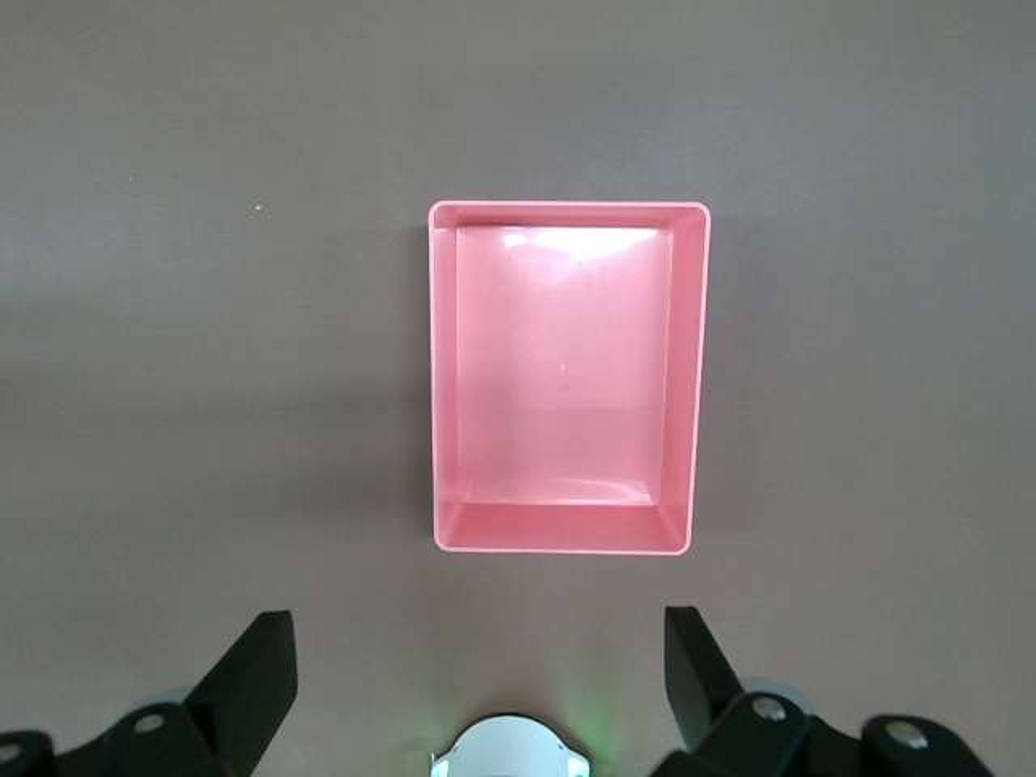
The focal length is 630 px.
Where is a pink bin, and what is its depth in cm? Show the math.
Location: (567, 539)
Opposite edges: (566, 552), (569, 202)
Size in the image = √((569 - 566)² + (552 - 202)²) = 350 px
Actual size ≈ 32.5 cm
Distance from the camera = focal length · actual size / size in the image = 630 · 32.5 / 350 = 58.5 cm
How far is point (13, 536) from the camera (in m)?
0.720
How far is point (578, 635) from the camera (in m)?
0.718
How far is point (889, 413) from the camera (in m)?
0.655
